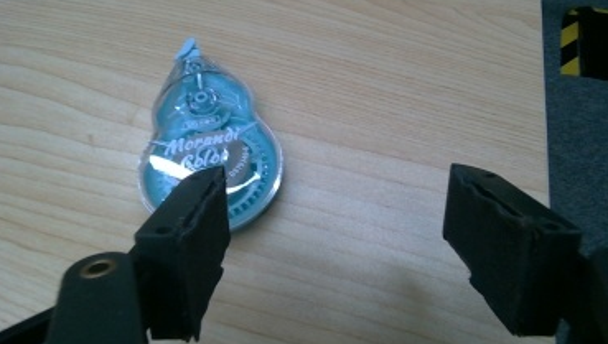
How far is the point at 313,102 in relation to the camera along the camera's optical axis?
160mm

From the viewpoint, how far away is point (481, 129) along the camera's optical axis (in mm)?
151

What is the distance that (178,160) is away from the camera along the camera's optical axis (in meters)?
0.127

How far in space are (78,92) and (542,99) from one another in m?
0.213

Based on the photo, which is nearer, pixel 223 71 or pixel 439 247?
pixel 439 247

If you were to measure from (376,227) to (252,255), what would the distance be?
0.148ft

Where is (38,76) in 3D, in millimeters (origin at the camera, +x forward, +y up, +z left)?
(172, 46, 128)

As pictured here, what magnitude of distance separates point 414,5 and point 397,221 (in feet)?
0.422

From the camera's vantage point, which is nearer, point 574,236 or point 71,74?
point 574,236

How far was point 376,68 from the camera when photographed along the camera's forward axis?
170mm

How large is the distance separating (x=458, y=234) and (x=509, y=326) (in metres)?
0.023

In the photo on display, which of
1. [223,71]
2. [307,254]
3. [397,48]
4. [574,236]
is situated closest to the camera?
[574,236]

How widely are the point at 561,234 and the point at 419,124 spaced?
9.6 cm

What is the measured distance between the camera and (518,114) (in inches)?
6.08

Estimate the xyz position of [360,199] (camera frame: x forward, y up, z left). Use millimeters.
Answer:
(136, -11, -21)

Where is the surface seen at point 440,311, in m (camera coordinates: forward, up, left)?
(0.116, -0.045, -0.044)

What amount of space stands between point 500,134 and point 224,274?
0.123 meters

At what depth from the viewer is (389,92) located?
16.2 cm

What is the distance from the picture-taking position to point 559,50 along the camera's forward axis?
1.120m

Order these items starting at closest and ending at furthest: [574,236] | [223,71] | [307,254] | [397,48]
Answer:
[574,236], [307,254], [223,71], [397,48]

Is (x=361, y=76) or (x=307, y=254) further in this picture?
(x=361, y=76)

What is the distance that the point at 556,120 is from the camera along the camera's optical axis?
0.978 m

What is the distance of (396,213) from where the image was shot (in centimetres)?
13.3
